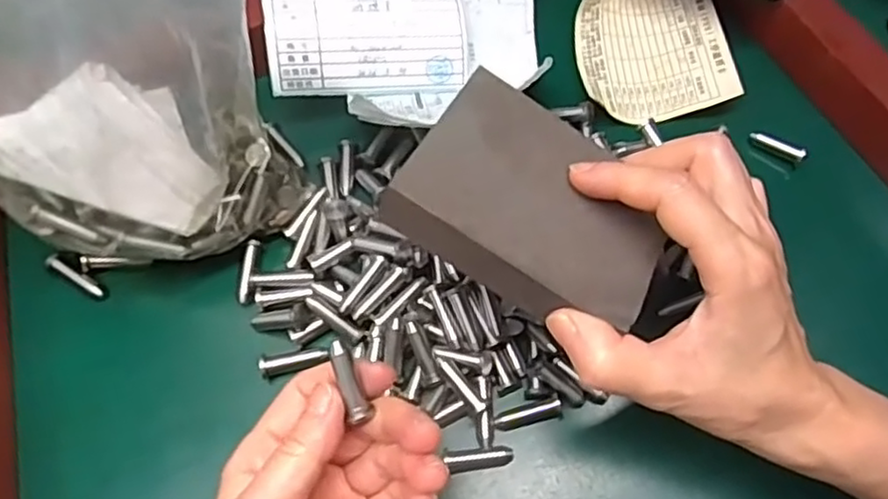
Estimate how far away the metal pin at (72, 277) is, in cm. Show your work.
Edges: (47, 257), (107, 296)
Actual size ≈ 3.4 cm
Apparent size = √((107 − 47)² + (296 − 257)²) = 72 px
Focal length ≈ 700 px
Depth = focal length × actual size / apparent size = 700 × 3.4 / 72 = 33.1 cm
